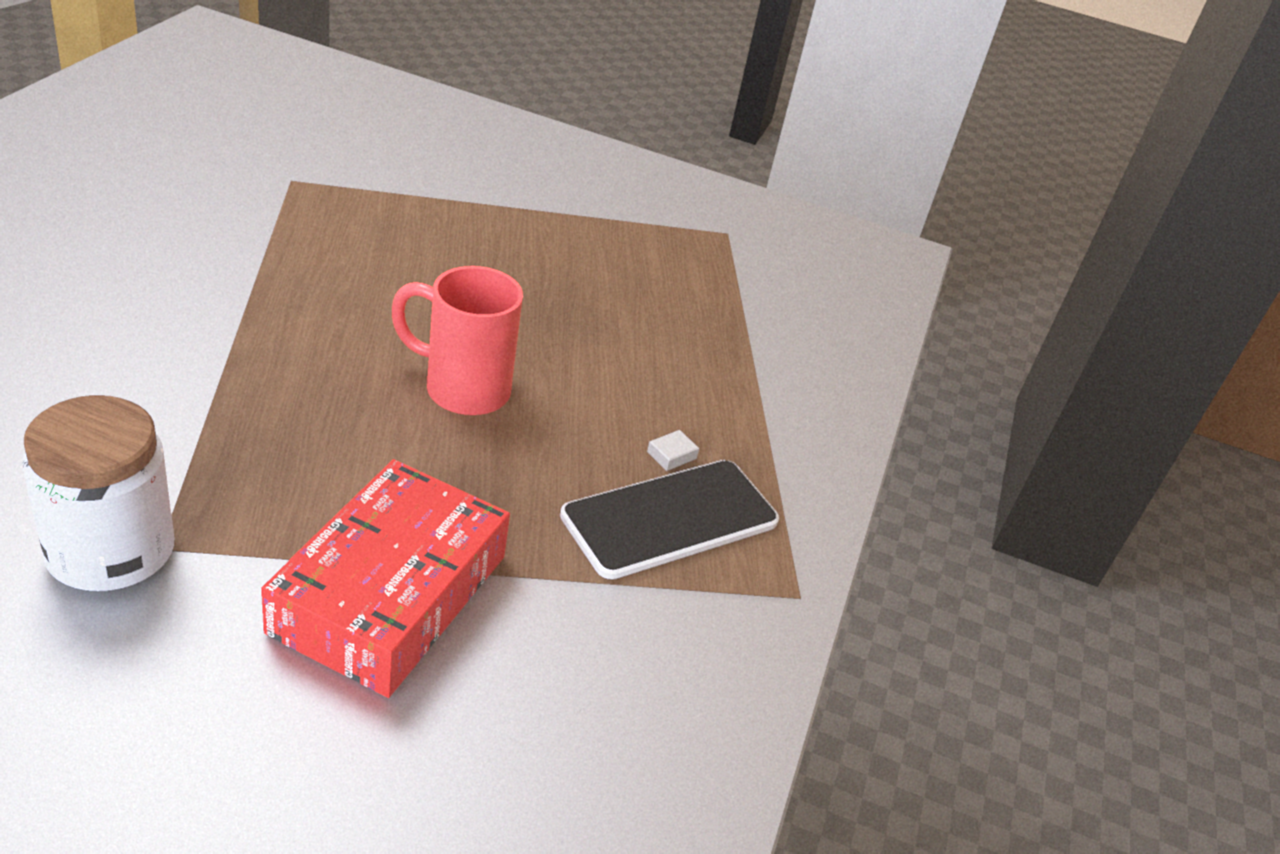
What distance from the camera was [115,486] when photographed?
2.266ft

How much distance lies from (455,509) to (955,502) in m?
1.736

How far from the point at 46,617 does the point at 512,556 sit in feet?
0.957

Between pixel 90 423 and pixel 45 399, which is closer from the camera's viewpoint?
pixel 90 423

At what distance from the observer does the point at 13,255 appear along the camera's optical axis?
3.231ft

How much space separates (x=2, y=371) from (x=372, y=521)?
0.337 metres

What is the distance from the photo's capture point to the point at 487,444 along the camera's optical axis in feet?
2.963

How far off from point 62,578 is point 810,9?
408.3cm

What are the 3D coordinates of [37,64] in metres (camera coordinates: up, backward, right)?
(0.942, -3.073, -1.565)

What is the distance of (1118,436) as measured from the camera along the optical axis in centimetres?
202.7

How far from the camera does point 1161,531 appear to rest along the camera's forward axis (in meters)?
2.384

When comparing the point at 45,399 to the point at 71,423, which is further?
the point at 45,399

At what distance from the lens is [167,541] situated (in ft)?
2.471

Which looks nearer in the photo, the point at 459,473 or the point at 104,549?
the point at 104,549

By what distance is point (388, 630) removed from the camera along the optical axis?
0.698 metres

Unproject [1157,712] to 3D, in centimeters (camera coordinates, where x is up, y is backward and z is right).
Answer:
(-48.6, -201.3, 88.1)

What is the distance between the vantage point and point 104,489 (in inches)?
27.07

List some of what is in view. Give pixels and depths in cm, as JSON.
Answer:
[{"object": "block", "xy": [673, 450], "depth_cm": 91.5}, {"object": "mug", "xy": [467, 339], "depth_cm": 87.9}]
